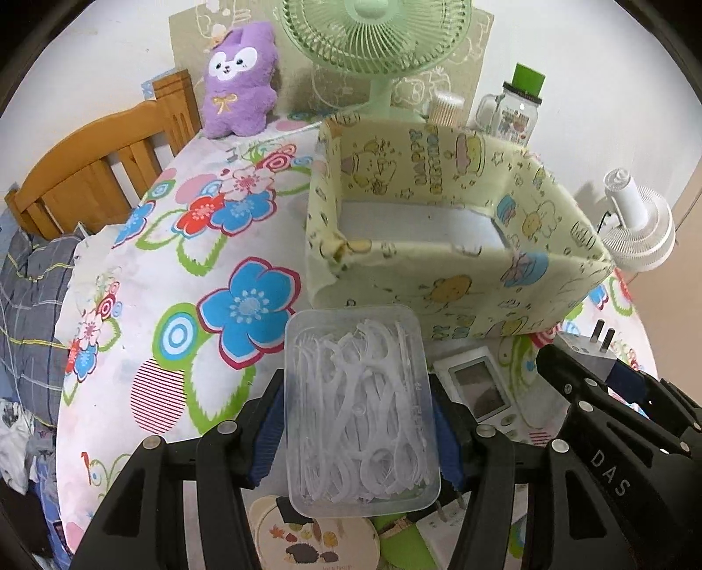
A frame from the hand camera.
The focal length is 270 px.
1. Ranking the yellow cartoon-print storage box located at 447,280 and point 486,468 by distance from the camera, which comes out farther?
The yellow cartoon-print storage box located at 447,280
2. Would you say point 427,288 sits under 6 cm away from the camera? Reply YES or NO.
NO
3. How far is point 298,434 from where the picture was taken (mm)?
Around 97 mm
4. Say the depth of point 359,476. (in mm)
Around 86 mm
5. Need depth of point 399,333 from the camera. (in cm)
Around 11.9 cm
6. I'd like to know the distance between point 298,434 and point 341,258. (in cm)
Around 7.1 cm
